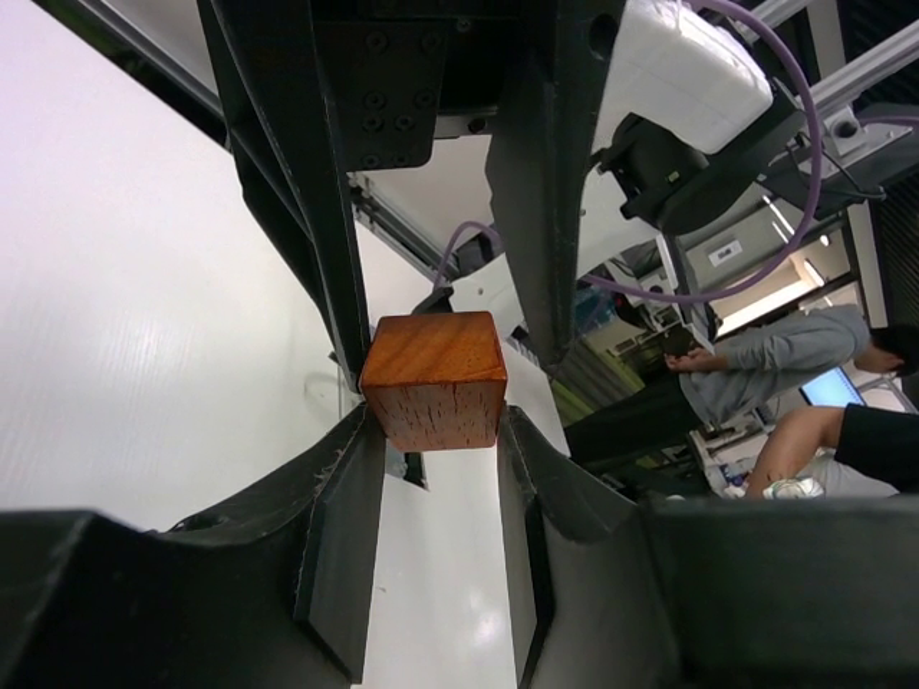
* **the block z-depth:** 4.8 inches
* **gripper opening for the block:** 1.2 inches
